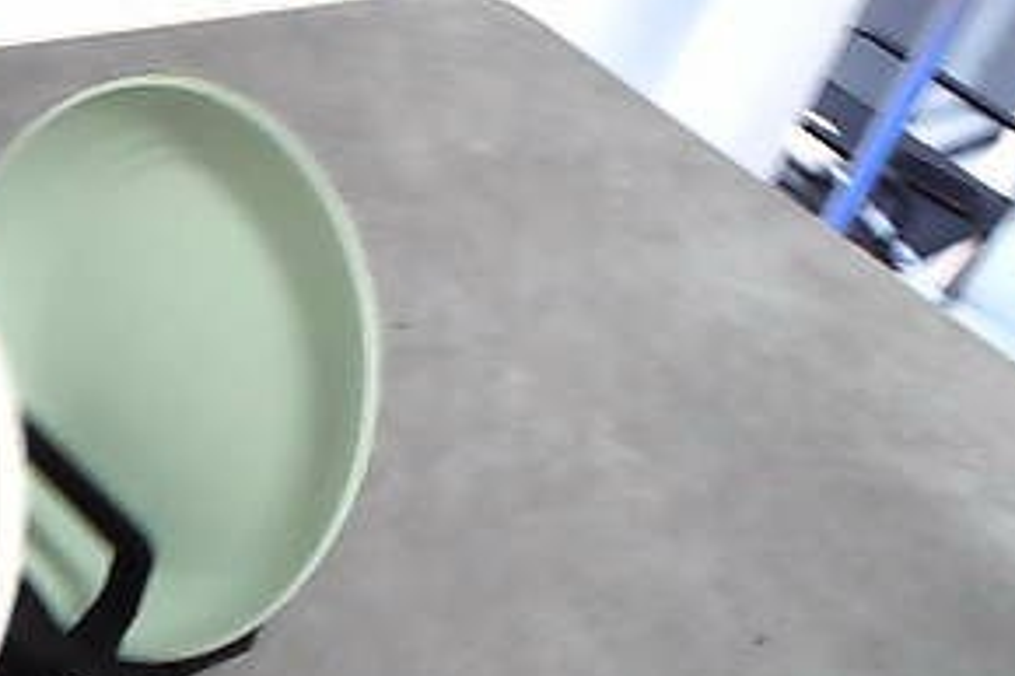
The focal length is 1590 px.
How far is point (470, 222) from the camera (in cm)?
92.2
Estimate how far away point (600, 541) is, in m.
0.745
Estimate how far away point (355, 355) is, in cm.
52.5
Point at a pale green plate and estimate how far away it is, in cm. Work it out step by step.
Pixel: (162, 250)
Edge pixels: (93, 89), (298, 584)
Size in pixels = sqrt((298 - 93)**2 + (584 - 89)**2) = 536 px
Actual size ~ 19.3 cm
Depth = focal length * actual size / size in pixels = 1590 * 19.3 / 536 = 57.3 cm
